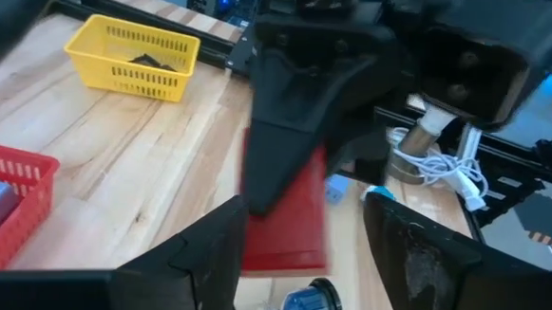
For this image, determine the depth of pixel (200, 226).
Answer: 7.8 centimeters
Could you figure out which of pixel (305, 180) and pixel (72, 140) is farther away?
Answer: pixel (72, 140)
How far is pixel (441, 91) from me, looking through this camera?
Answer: 14.9 centimeters
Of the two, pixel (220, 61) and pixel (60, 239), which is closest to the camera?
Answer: pixel (60, 239)
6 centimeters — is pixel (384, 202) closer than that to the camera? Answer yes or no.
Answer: no
